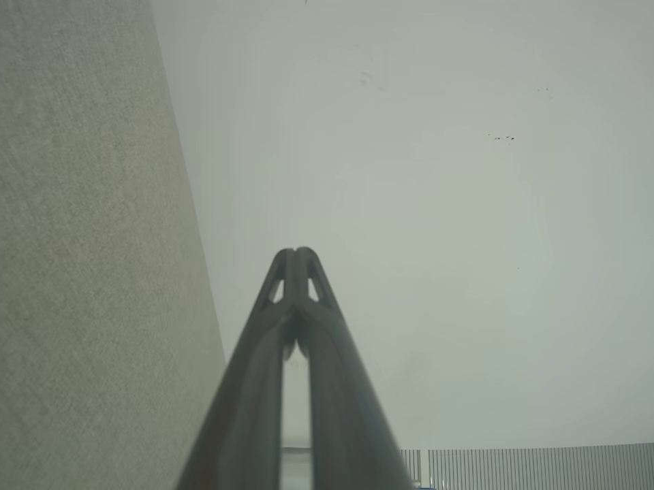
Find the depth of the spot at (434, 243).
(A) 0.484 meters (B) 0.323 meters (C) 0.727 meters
(C)
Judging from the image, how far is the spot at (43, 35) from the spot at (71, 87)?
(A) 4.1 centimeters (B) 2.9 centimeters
(B)
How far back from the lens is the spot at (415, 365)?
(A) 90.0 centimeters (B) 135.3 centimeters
(A)
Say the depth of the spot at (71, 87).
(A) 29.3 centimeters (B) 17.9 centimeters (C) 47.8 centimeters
(B)
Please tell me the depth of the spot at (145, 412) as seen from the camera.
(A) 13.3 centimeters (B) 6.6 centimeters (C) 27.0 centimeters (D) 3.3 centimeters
(C)
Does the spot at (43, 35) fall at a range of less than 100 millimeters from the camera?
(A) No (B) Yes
(A)
